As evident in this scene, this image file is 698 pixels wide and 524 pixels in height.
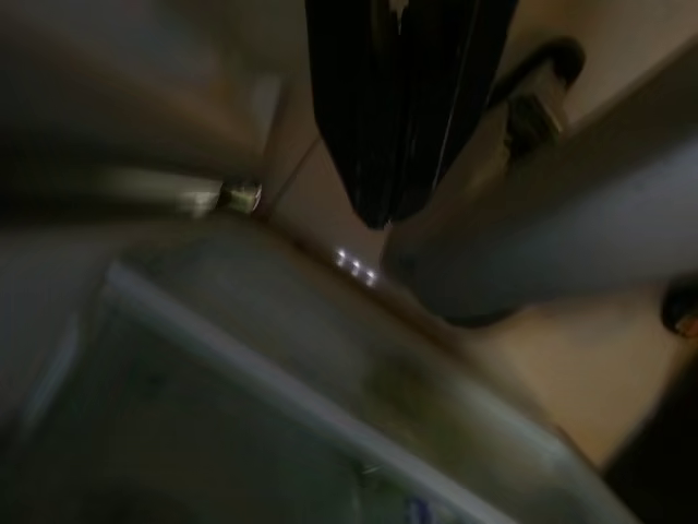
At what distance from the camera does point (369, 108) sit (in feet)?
0.243

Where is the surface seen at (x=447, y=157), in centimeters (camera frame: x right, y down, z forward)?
(1.9, -1.9, 8.5)

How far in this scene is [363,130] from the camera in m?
0.077

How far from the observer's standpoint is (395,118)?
77mm

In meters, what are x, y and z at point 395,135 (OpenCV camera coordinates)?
(0.008, -0.022, 0.079)

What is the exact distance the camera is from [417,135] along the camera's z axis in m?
0.078

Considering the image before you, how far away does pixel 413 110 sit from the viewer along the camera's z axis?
75 mm

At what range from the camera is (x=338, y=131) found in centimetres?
8.1

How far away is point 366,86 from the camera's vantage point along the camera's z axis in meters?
0.071

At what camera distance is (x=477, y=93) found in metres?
0.074

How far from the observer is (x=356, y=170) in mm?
87

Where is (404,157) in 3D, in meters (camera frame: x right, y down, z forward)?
(0.010, -0.019, 0.083)
